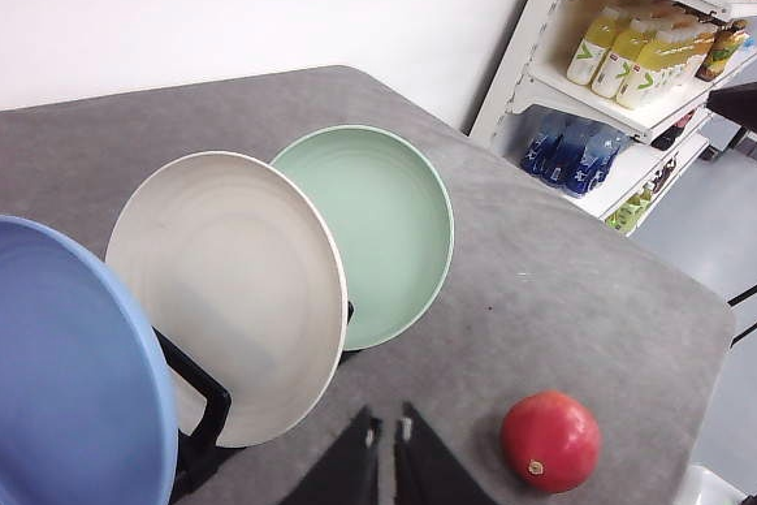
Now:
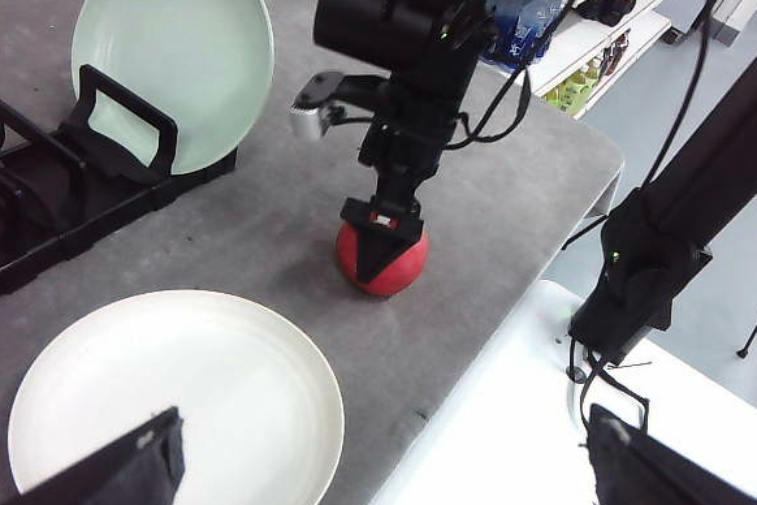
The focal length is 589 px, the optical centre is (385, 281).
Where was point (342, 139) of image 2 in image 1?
[474, 297]
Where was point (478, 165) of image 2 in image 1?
[603, 327]
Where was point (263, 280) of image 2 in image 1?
hidden
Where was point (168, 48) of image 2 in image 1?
[335, 223]
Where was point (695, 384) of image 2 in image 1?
out of view
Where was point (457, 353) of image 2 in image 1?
out of view
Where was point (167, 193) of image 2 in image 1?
hidden
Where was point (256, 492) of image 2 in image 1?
out of view
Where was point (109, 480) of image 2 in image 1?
on the gripper
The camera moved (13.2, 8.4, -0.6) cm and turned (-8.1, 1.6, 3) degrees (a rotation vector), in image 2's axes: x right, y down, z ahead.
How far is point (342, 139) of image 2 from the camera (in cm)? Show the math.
Same point in image 1: (474, 297)
Lens distortion: small
Corrected for the turn = (474, 297) rotated by (8.1, -1.6, -3) degrees = (456, 209)
Parallax in x = 456 - 342 = 114 px
Pixels from centre = 456 - 385 = 71 px
Depth = (focal length * move right - pixels from centre * move ahead) / parallax = (589 * 13.2 - 71 * (-0.6)) / 114 = (7774.8 - (-42.6)) / 114 = 7817.4 / 114 = 68.6 cm
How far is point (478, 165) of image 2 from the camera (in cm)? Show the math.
Same point in image 1: (603, 327)
Lens distortion: small
Corrected for the turn = (603, 327) rotated by (8.1, -1.6, -3) degrees = (584, 233)
Parallax in x = 584 - 478 = 106 px
Pixels from centre = 584 - 385 = 199 px
Depth = (focal length * move right - pixels from centre * move ahead) / parallax = (589 * 13.2 - 199 * (-0.6)) / 106 = (7774.8 - (-119.4)) / 106 = 7894.2 / 106 = 74.5 cm
